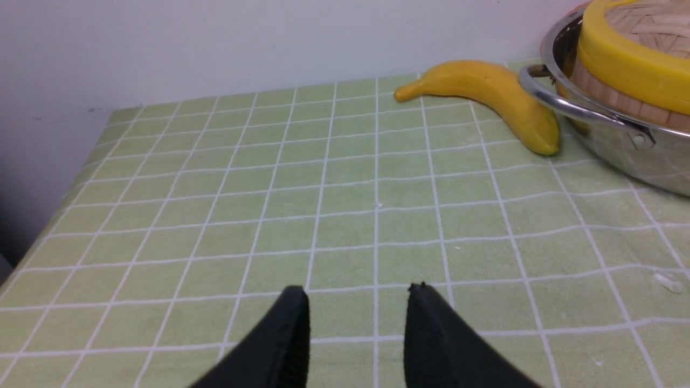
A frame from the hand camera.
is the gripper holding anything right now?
No, there's nothing between the fingers.
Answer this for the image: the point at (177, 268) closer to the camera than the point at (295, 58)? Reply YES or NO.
YES
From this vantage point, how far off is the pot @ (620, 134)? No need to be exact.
32 centimetres
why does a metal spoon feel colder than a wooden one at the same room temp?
Metal conducts heat away from your hand faster than wood does.
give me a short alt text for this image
A greenish surface with a white grid, a curved yellow squash-like object at the back and a metal bowl or pan at the right edge.
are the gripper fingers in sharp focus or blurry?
They're dark and blurry, while the surface behind them looks much clearer.
